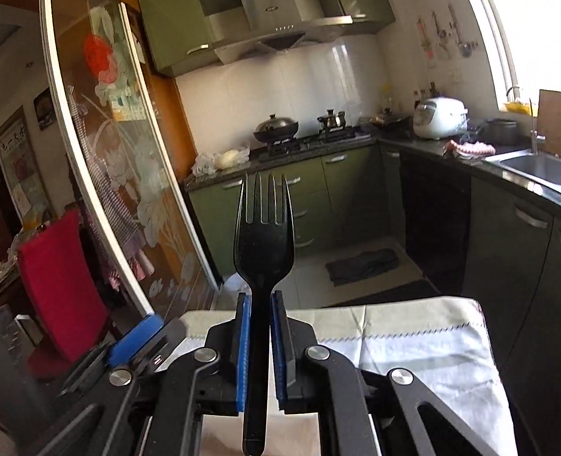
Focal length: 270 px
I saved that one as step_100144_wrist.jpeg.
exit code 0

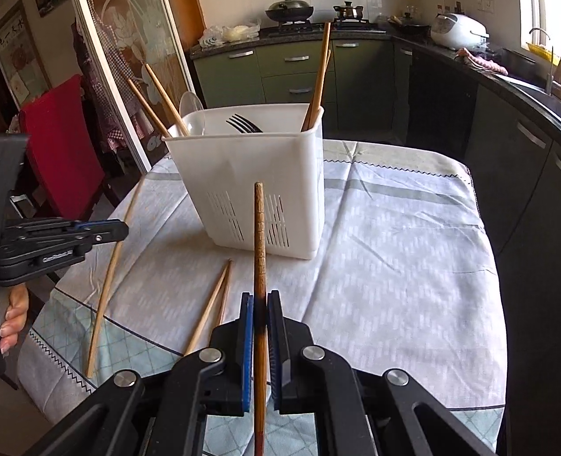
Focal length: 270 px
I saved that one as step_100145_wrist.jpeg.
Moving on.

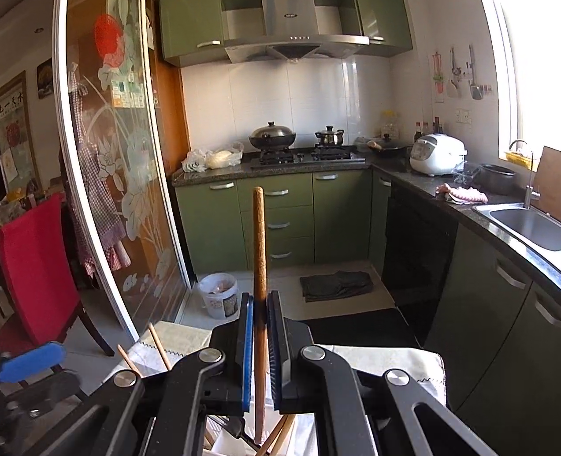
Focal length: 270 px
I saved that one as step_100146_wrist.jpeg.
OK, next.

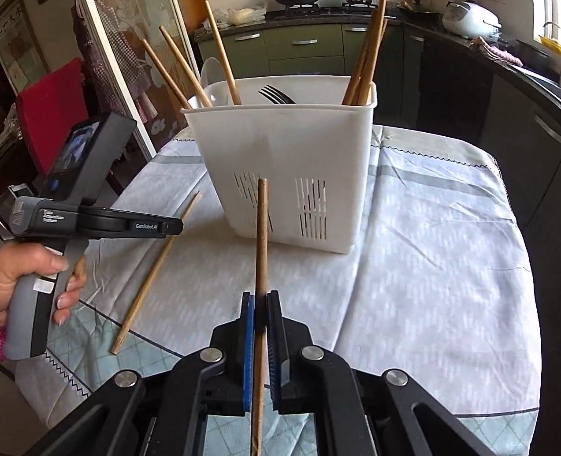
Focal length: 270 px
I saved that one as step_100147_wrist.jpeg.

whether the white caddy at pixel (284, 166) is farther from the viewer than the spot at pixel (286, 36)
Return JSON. {"answer": false}
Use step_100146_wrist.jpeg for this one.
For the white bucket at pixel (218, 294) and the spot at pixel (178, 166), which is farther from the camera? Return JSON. {"answer": "spot at pixel (178, 166)"}
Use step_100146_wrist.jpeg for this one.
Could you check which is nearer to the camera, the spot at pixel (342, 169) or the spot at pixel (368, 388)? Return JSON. {"answer": "spot at pixel (368, 388)"}
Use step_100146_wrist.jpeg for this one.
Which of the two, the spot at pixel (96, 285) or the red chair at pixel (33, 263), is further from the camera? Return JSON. {"answer": "spot at pixel (96, 285)"}
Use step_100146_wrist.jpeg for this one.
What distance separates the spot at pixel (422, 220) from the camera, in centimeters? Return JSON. {"answer_cm": 110.9}
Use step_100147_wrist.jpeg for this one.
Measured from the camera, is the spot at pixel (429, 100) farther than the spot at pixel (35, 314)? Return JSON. {"answer": true}
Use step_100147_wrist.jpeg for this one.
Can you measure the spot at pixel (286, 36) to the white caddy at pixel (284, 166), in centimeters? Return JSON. {"answer_cm": 156.2}
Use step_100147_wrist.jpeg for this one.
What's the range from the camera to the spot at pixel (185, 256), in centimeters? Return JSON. {"answer_cm": 29.5}
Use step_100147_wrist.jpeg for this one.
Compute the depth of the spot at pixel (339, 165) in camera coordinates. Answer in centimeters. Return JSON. {"answer_cm": 18.5}
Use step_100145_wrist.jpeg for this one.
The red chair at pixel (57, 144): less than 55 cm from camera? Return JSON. {"answer": false}
